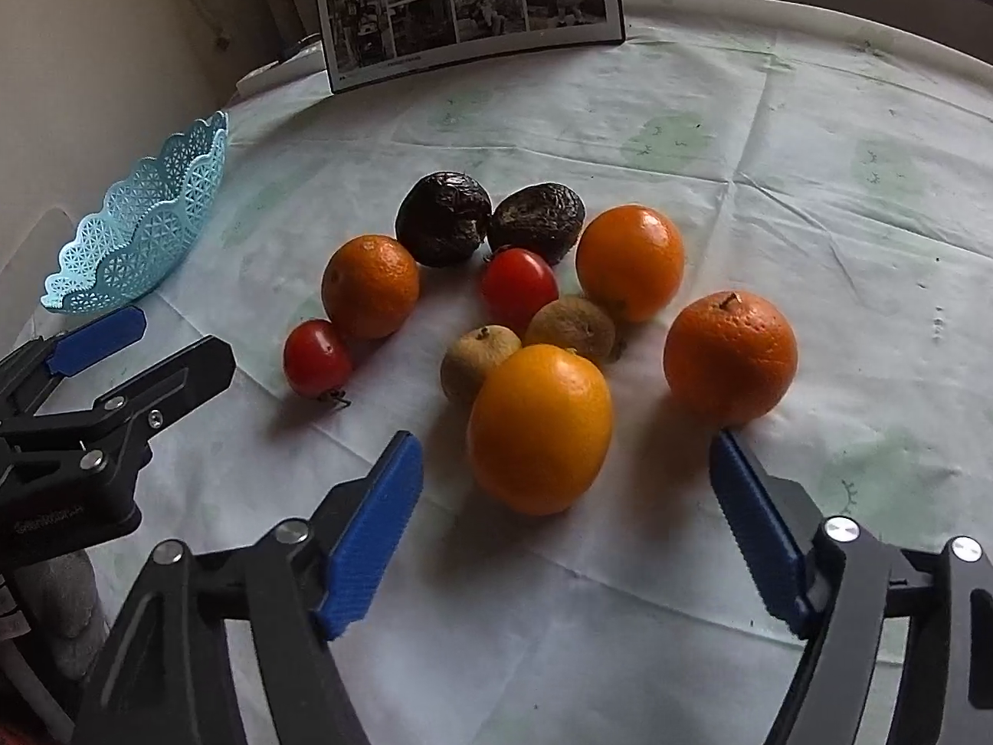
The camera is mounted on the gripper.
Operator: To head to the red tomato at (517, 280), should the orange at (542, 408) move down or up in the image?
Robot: up
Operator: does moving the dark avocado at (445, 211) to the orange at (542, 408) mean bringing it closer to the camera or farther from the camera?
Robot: closer
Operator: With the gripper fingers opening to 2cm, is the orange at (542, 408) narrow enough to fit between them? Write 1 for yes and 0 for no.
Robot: 0
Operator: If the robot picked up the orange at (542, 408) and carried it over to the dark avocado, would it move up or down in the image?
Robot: up
